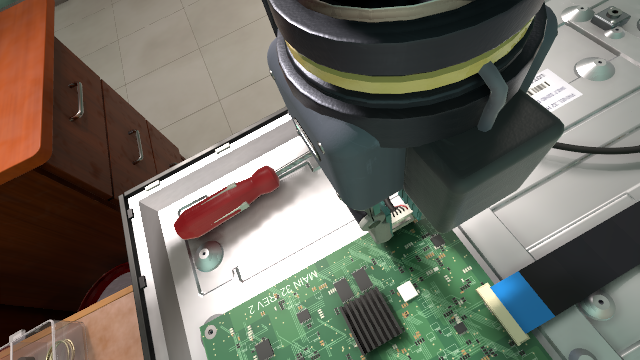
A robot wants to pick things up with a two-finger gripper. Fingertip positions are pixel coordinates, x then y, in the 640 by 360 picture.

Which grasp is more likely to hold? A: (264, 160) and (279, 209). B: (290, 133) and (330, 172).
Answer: A

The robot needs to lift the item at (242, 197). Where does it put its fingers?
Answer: [[241, 178], [260, 216]]

